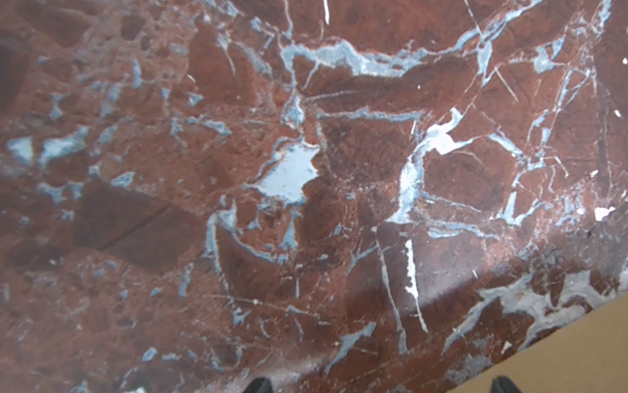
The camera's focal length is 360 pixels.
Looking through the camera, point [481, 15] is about 11 centimeters away.
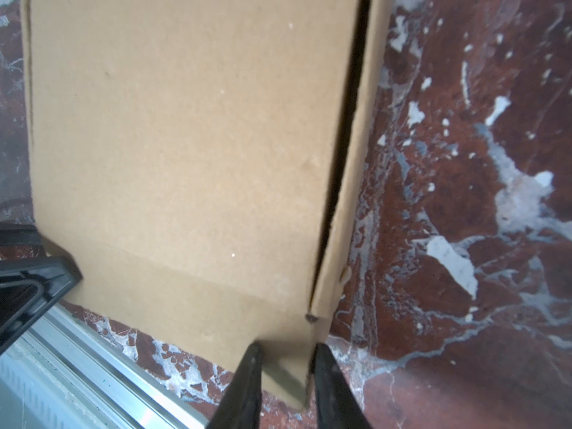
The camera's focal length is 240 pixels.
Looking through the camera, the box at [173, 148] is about 9 centimeters away.
